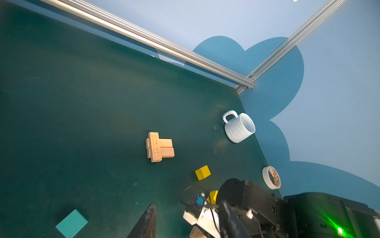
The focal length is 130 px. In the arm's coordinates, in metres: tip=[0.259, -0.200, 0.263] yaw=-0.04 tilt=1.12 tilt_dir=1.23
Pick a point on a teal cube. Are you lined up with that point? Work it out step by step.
Teal cube: pixel (72, 222)
Going straight down, the gripper lands at: (121, 218)
Offset right in the image: about -0.079 m
Offset up in the image: about -0.006 m
Image right, in the arm's axes = (cos(yaw), sin(yaw)) = (cos(-0.04), sin(-0.04)) = (0.999, -0.040)
Image up, in the arm's axes = (-sin(yaw), cos(yaw)) = (0.040, 0.999)
Move = offset right * image right + offset up * image up = -0.079 * (0.999, -0.040) + (-0.006) * (0.040, 0.999) = (-0.079, -0.003) m
Goal = tip + move = (0.259, -0.200) + (-0.079, -0.003) = (0.180, -0.203) m
Length of the move = sqrt((-0.079)^2 + (-0.003)^2) = 0.079 m
Lined up (within 0.02 m)? 0.079 >= 0.02, so no
